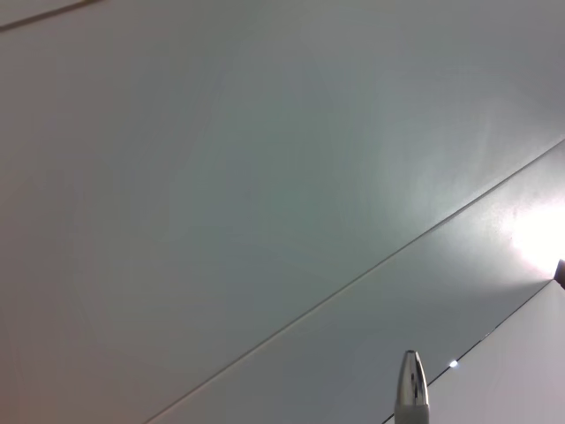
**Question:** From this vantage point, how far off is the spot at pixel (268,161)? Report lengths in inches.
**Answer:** roughly 19.6 inches

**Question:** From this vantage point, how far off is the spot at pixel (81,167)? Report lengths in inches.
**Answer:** roughly 15.4 inches

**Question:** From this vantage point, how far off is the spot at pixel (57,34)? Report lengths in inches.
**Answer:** roughly 13.4 inches

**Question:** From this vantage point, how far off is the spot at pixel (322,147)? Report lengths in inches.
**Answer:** roughly 21.0 inches

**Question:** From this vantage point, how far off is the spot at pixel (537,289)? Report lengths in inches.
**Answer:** roughly 45.5 inches

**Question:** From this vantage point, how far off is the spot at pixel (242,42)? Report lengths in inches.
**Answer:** roughly 16.7 inches

